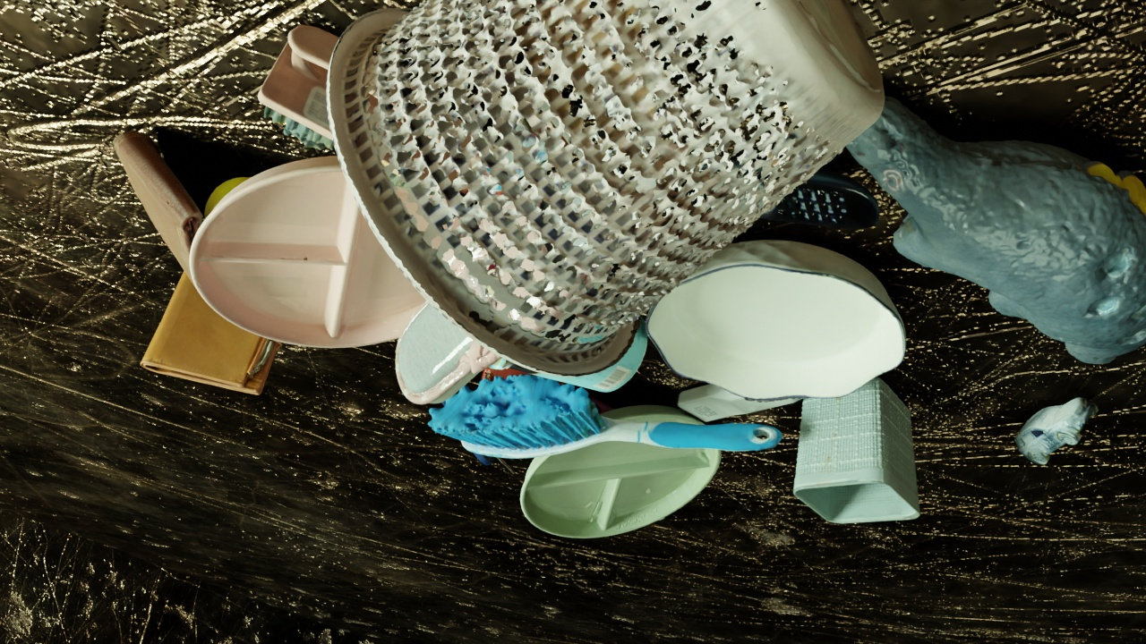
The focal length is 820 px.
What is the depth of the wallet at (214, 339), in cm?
75.2
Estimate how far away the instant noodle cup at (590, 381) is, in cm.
69.7
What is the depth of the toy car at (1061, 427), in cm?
74.5
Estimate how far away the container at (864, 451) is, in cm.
77.1
